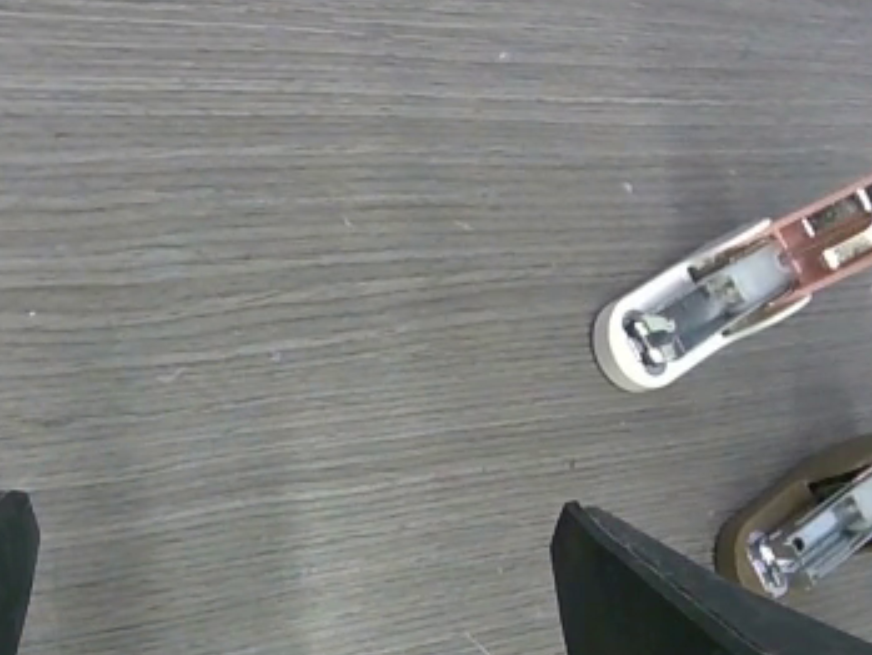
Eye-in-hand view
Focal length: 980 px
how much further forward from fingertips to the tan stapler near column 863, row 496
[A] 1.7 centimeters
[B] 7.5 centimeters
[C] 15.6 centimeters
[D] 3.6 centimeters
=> [B] 7.5 centimeters
